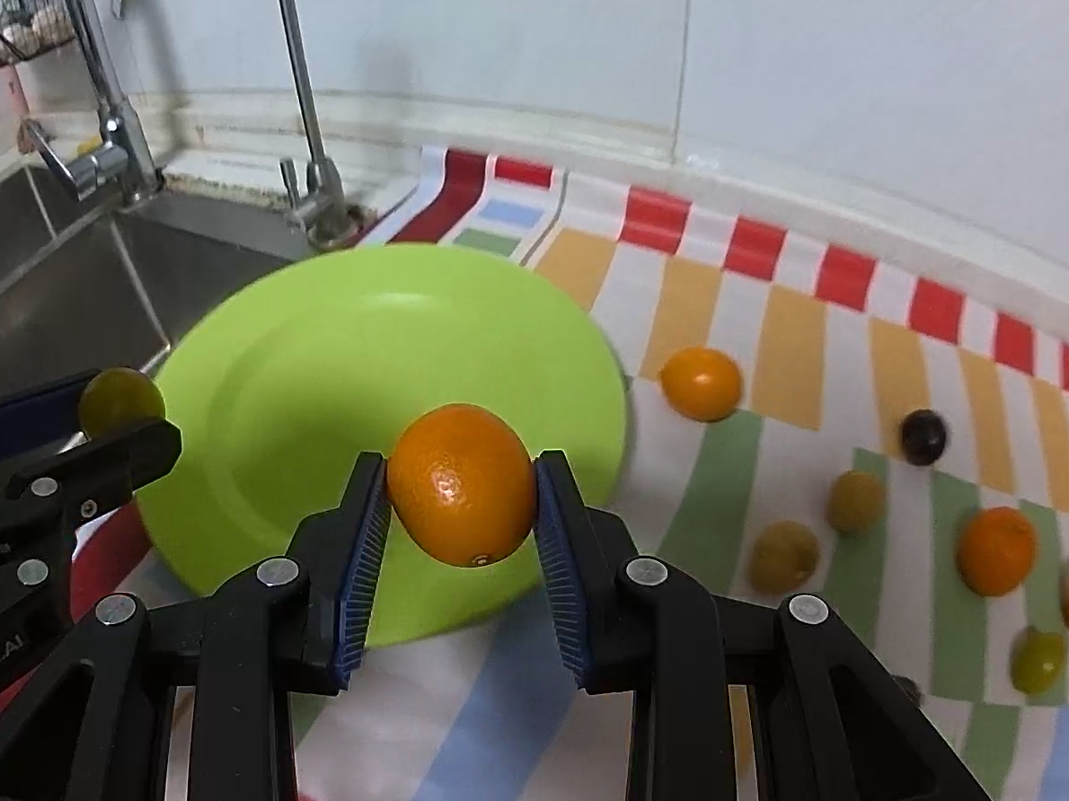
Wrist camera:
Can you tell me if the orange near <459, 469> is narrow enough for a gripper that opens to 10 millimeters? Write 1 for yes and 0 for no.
0
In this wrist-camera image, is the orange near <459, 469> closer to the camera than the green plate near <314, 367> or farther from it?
closer
